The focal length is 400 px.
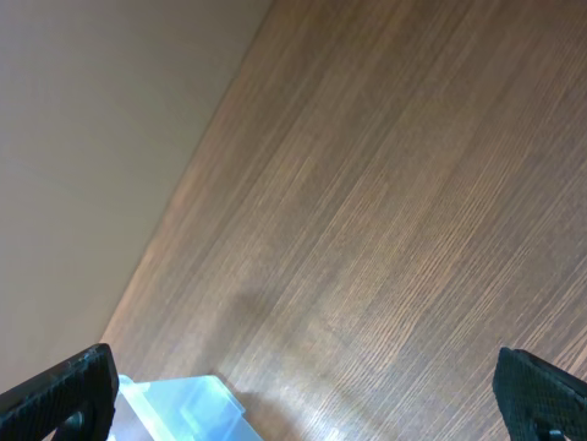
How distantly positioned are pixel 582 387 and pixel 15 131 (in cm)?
52.4

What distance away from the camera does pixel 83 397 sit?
0.08 meters

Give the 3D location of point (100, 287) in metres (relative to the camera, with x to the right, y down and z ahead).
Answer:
(-0.282, 0.098, 0.598)

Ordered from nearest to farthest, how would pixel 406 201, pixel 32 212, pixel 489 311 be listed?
1. pixel 489 311
2. pixel 406 201
3. pixel 32 212

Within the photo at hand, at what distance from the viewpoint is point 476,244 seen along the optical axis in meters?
0.37

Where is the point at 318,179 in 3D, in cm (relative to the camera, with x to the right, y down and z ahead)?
(3.1, -4.8, 46.8)

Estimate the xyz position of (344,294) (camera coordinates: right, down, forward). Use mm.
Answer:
(56, 80, 429)

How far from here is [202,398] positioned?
454mm

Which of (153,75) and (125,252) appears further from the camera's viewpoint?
(125,252)

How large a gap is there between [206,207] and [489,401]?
1.335 feet

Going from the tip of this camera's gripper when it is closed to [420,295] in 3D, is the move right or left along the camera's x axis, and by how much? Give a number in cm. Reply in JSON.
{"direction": "right", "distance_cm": 12.1}

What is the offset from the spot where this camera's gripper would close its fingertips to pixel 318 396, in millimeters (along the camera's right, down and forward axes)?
(23, 155, 333)

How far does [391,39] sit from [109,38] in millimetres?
317

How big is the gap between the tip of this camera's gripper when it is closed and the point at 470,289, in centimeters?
31.4

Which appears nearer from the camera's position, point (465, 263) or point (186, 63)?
point (465, 263)

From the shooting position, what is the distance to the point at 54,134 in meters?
0.46

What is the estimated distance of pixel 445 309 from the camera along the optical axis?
1.221 feet

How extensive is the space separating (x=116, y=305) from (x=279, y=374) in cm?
31.2

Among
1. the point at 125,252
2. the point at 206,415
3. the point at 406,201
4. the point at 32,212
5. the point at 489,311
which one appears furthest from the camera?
the point at 125,252

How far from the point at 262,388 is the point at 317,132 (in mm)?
310

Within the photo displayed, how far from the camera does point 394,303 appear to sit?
0.40 m

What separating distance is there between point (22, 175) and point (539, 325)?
55.3 centimetres

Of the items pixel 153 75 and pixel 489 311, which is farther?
pixel 153 75

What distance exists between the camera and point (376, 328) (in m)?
0.41

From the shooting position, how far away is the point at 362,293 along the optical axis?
418 millimetres

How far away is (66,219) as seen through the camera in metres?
0.52

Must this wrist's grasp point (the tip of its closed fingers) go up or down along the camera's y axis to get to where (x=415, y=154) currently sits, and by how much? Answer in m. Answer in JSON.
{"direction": "up", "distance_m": 0.103}
